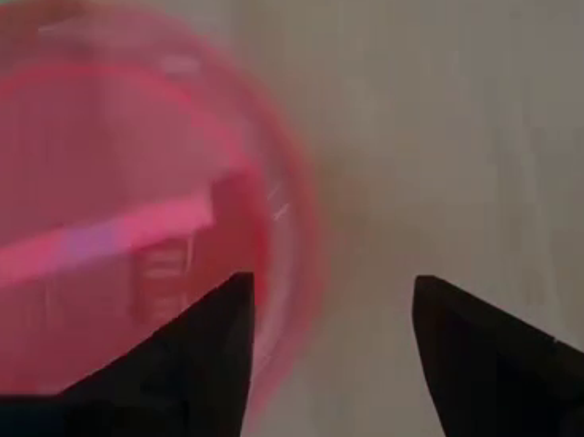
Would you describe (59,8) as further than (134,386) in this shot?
Yes

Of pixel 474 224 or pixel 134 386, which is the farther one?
pixel 474 224

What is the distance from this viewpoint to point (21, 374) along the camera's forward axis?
0.556 ft

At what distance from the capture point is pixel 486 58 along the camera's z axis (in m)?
0.18

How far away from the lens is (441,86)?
179 millimetres

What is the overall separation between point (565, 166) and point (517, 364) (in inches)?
5.46

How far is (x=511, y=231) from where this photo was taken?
18.1 centimetres

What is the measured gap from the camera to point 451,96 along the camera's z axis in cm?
17.9

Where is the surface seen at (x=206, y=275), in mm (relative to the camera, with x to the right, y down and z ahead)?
(-29, 19, 174)

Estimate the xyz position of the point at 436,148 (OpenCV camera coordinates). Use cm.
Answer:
(5.0, -2.4, 17.9)

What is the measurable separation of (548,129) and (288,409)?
0.13 m

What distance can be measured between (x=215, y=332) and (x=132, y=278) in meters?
0.10

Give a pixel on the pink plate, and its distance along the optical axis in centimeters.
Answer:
(56, 210), 17.1 centimeters

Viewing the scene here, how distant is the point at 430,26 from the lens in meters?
0.18

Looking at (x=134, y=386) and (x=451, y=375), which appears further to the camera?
(x=451, y=375)

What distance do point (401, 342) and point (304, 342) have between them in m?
0.03

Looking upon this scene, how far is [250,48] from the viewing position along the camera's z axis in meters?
0.17

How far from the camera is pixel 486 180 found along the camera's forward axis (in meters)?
0.18
